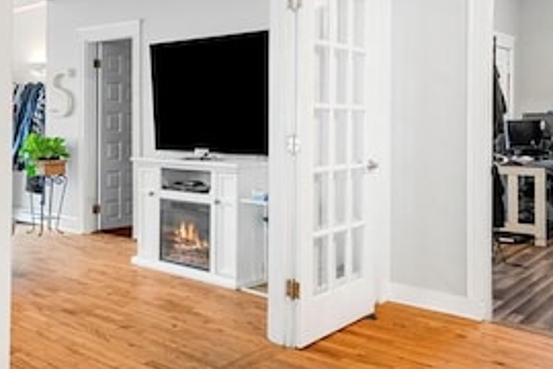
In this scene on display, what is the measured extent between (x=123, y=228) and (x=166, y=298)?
105 inches

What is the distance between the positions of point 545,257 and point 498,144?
162 centimetres

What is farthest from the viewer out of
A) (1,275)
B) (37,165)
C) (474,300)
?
(37,165)

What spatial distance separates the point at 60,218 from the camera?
664 cm

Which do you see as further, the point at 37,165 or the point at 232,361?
the point at 37,165

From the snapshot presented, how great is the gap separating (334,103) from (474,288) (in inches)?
55.6

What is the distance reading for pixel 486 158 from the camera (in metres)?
3.58

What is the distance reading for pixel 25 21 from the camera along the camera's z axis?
7.09m

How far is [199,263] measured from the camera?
4.75 meters

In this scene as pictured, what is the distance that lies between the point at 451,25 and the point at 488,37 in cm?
24

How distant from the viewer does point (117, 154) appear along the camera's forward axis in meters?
6.59

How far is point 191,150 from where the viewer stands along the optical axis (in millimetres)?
5139

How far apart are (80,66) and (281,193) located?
392cm

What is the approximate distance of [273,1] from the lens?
10.3ft

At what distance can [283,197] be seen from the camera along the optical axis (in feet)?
10.6

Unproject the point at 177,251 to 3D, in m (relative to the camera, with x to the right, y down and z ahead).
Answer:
(-0.80, 0.52, 4.89)

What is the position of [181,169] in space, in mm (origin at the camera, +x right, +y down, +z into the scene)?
(-758, -140, 4772)

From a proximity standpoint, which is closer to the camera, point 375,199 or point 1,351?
point 1,351

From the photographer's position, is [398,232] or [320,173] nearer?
[320,173]

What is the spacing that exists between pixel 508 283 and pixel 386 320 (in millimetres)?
1299

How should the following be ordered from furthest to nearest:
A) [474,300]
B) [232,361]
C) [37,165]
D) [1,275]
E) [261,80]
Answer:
[37,165]
[261,80]
[474,300]
[232,361]
[1,275]

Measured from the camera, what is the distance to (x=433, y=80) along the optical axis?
12.2 feet

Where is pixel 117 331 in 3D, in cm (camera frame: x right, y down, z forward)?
(-91, 83, 354)
